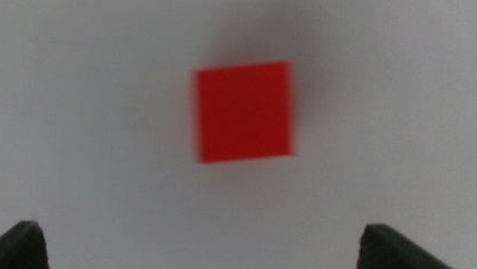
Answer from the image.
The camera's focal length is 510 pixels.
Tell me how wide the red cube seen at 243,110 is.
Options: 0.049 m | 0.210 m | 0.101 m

0.049 m

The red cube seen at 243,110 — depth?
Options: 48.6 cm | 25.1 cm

25.1 cm

